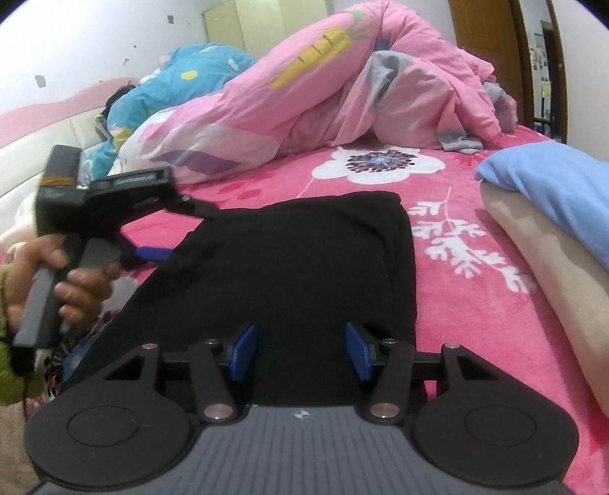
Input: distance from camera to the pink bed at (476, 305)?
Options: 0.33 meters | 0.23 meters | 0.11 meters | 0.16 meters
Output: 0.16 meters
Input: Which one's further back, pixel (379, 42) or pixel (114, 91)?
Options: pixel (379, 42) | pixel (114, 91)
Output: pixel (114, 91)
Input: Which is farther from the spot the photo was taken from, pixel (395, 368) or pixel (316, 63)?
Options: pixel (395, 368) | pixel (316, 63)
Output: pixel (316, 63)
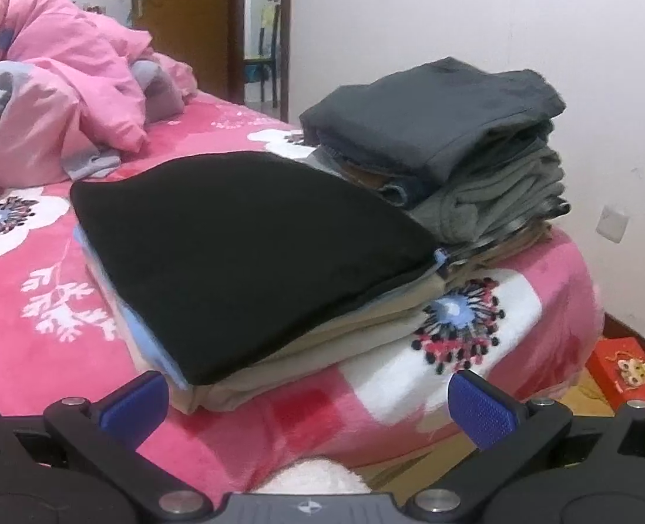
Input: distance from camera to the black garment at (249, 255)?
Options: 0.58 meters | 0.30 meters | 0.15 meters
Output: 0.30 meters
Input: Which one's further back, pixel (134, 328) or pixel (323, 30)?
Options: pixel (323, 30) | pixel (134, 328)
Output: pixel (323, 30)
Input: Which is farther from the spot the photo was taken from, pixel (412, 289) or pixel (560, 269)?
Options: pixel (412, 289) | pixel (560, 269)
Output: pixel (560, 269)
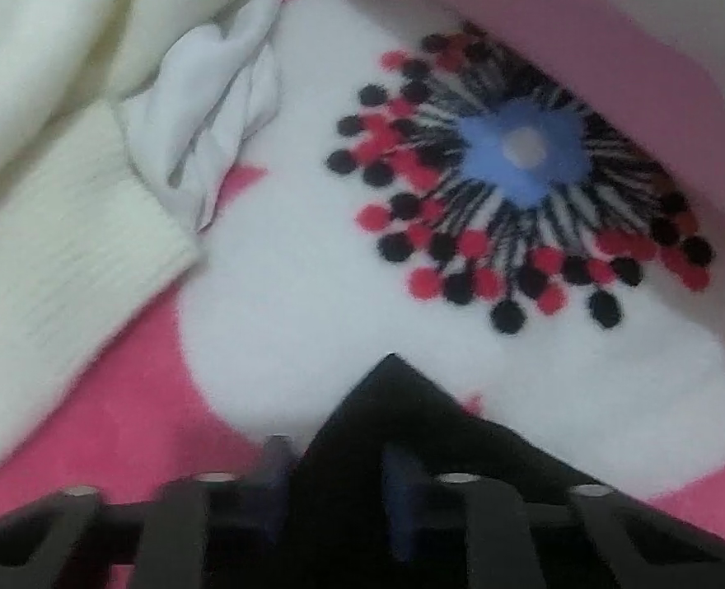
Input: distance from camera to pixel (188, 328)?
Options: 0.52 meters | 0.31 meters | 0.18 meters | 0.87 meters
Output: 0.18 meters
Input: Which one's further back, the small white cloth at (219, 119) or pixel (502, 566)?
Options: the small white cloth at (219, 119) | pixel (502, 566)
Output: the small white cloth at (219, 119)
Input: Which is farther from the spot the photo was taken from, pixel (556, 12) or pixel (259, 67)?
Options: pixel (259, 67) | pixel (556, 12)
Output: pixel (259, 67)
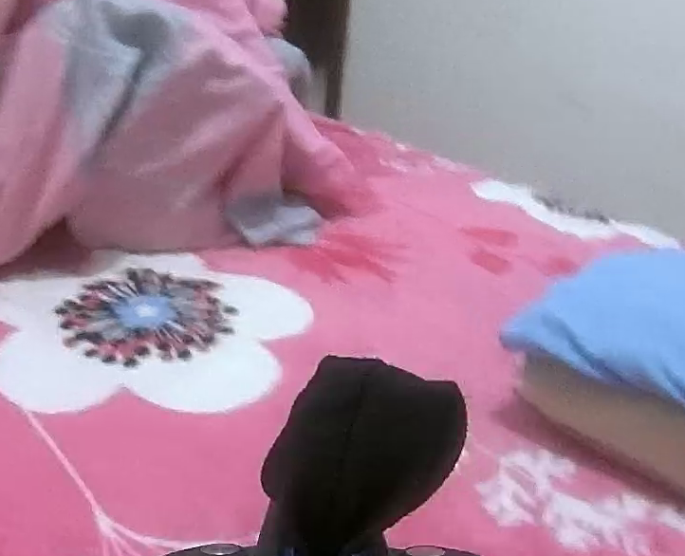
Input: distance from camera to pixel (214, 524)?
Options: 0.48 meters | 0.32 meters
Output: 0.32 meters
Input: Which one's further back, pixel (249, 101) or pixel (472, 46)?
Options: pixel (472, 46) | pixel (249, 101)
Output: pixel (472, 46)
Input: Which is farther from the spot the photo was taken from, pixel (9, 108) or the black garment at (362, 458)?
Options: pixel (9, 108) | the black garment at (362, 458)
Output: pixel (9, 108)
